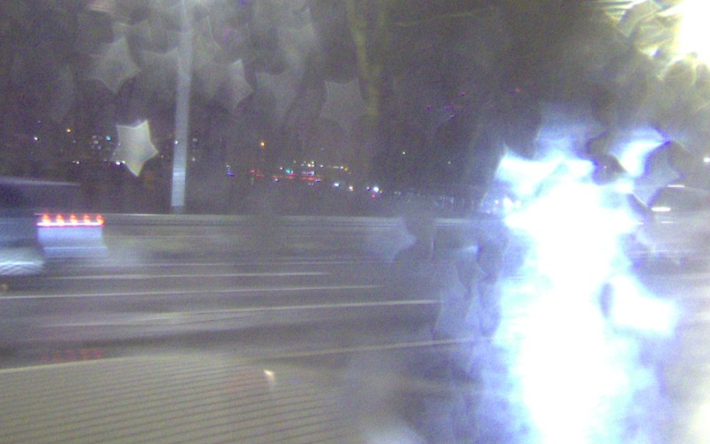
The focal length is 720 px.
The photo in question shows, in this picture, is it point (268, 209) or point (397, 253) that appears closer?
point (268, 209)

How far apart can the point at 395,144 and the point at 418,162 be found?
4.39 ft

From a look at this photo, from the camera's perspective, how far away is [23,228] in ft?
29.7

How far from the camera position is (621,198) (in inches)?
597

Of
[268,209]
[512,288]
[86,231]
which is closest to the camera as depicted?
[268,209]

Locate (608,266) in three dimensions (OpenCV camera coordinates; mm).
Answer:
(4741, 803, 14496)

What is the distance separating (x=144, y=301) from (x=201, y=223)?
18.7ft

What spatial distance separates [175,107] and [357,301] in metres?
12.6

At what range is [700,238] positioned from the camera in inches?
630

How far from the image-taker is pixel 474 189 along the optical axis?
2196 centimetres

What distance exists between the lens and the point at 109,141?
16813 millimetres

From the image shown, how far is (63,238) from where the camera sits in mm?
9283

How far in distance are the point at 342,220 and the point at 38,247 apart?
714 cm

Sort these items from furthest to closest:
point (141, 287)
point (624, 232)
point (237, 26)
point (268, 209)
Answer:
point (237, 26) → point (624, 232) → point (141, 287) → point (268, 209)

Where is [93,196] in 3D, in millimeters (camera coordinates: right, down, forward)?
(-3658, -336, 9657)

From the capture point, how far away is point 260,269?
436cm

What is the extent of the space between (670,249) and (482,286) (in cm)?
692

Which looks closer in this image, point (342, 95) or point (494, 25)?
point (342, 95)

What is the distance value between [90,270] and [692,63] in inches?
841

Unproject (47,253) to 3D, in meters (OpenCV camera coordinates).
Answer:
(-4.13, 0.41, 9.24)

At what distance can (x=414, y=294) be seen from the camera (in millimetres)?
9312

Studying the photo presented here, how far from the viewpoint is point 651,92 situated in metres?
29.1

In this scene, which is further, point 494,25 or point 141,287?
point 494,25
